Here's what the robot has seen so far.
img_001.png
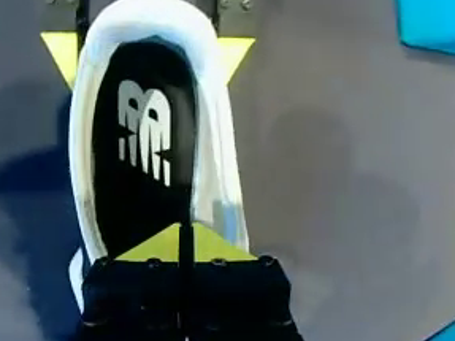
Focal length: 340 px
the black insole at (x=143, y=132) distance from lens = 18cm.
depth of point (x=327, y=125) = 26cm.
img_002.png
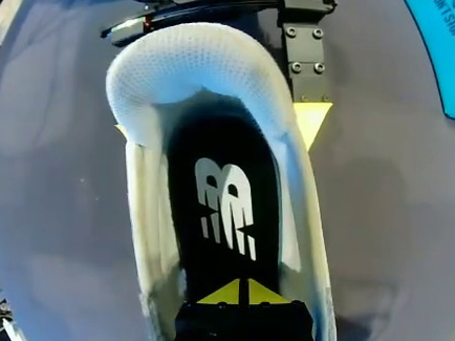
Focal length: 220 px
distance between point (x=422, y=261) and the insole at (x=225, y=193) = 22cm.
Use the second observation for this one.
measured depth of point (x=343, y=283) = 15cm.
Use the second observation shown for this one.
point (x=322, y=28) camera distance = 15cm.
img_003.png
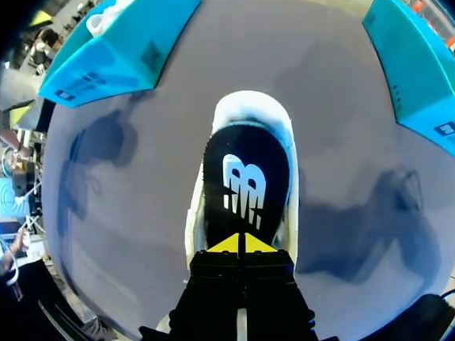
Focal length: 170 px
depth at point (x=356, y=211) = 17cm.
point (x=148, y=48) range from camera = 18cm.
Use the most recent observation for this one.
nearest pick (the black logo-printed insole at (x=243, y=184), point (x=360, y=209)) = The black logo-printed insole at (x=243, y=184).
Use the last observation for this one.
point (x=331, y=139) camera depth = 18cm.
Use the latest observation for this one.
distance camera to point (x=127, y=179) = 23cm.
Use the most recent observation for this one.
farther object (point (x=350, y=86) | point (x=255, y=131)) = Point (x=350, y=86).
